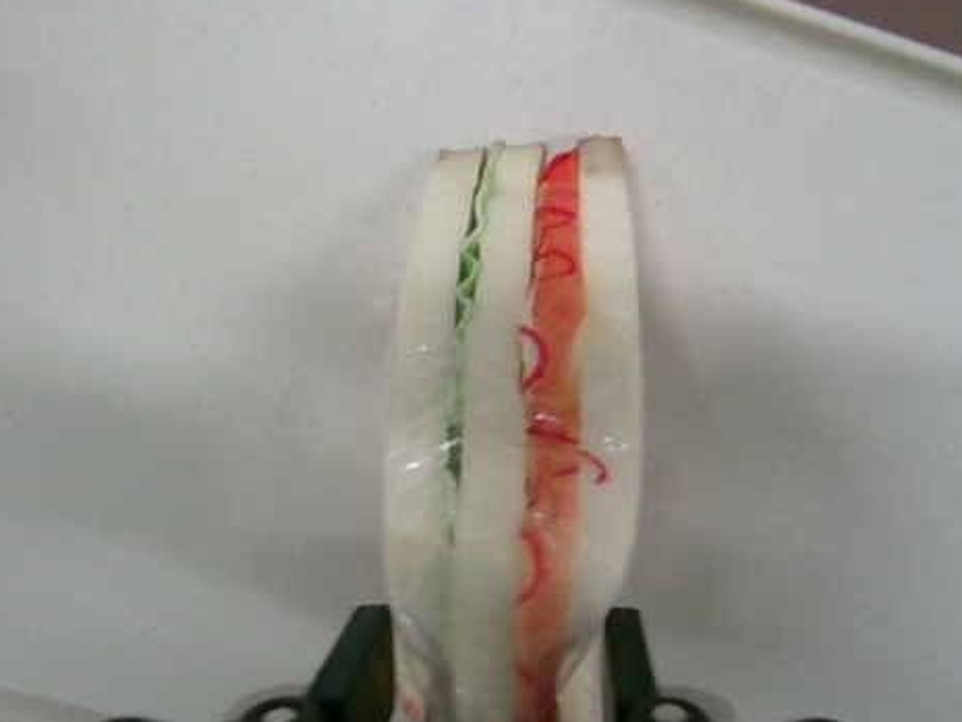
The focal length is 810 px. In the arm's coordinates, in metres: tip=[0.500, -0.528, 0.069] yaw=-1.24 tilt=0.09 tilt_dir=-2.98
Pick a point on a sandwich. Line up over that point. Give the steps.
Sandwich: pixel (515, 442)
Where the gripper would land: (501, 646)
Gap right in the image ≈ 0.005 m
Gap up in the image ≈ 0.044 m
Image right, in the arm's axes = (cos(yaw), sin(yaw)) = (cos(-1.24), sin(-1.24)) = (0.325, -0.946)
Image up, in the arm's axes = (-sin(yaw), cos(yaw)) = (0.946, 0.325)
Move = gap right × image right + gap up × image up = 0.005 × (0.325, -0.946) + 0.044 × (0.946, 0.325) = (0.043, 0.010) m
Goal = tip + move = (0.500, -0.528) + (0.043, 0.010) = (0.543, -0.518) m
Distance to move = √(0.043² + 0.010²) = 0.044 m
Lined up before the move (within 0.02 m)? 0.044 ≥ 0.02, so no
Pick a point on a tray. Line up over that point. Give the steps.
Tray: pixel (142, 295)
Where the gripper would land: (501, 646)
Gap right in the image ≈ -0.099 m
Gap up in the image ≈ 0.064 m
Image right, in the arm's axes = (cos(yaw), sin(yaw)) = (cos(-1.24), sin(-1.24)) = (0.325, -0.946)
Image up, in the arm's axes = (-sin(yaw), cos(yaw)) = (0.946, 0.325)
Move = gap right × image right + gap up × image up = -0.099 × (0.325, -0.946) + 0.064 × (0.946, 0.325) = (0.028, 0.114) m
Goal = tip + move = (0.500, -0.528) + (0.028, 0.114) = (0.528, -0.414) m
Distance to move = √(0.028² + 0.114²) = 0.117 m
Lined up before the move (within 0.02 m)? 0.117 ≥ 0.02, so no
